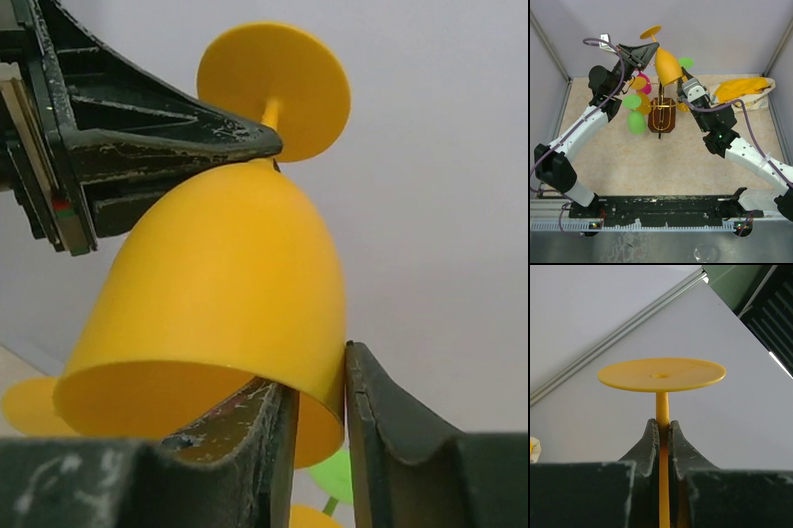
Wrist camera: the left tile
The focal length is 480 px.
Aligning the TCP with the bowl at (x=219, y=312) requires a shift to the left.
